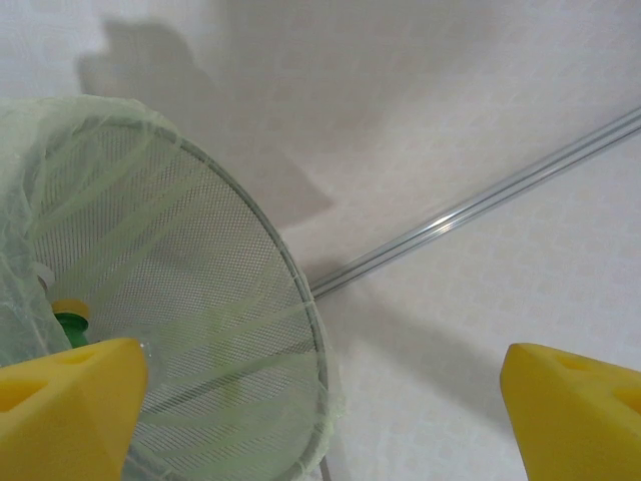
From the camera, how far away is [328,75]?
481 mm

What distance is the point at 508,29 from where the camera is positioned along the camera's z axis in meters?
0.49

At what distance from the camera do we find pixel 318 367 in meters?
0.34

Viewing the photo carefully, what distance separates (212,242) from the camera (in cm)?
38.9

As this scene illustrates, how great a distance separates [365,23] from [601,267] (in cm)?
60.5

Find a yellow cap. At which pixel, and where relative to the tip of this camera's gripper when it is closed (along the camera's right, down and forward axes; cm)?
[71,307], offset (-21.1, 2.8, 23.5)

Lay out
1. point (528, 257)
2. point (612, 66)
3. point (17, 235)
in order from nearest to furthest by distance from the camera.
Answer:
point (17, 235), point (612, 66), point (528, 257)

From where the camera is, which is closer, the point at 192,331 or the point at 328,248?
the point at 192,331

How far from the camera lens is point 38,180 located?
0.17 meters

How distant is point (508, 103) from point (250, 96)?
0.40m

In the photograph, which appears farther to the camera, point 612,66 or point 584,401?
point 612,66

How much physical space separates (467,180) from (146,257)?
613 millimetres

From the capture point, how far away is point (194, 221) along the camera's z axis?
1.234 ft

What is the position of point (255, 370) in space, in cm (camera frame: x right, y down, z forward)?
(-6.0, 12.3, 36.8)

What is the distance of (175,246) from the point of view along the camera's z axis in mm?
389

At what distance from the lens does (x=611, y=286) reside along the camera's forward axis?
68.4 cm

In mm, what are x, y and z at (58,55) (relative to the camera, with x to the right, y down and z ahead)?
(-258, -181, 383)

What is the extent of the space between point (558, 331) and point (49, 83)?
2.747 ft
